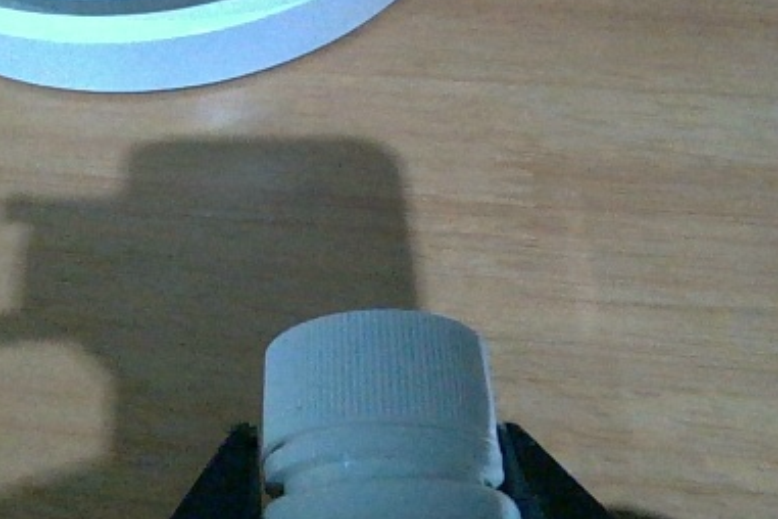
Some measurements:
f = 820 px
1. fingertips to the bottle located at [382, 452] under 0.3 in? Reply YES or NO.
NO
